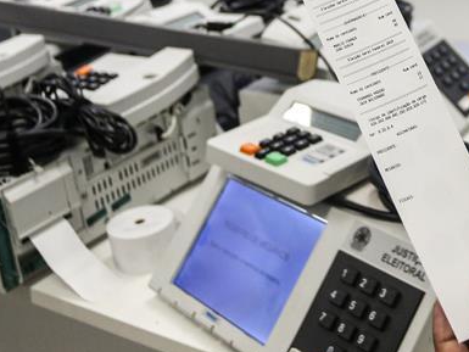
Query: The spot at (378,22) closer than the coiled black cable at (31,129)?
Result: yes
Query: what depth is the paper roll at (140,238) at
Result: Close to 141.5 cm.
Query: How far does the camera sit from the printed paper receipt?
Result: Looks like 102.6 cm.
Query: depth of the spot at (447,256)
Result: 103.4 cm, roughly.
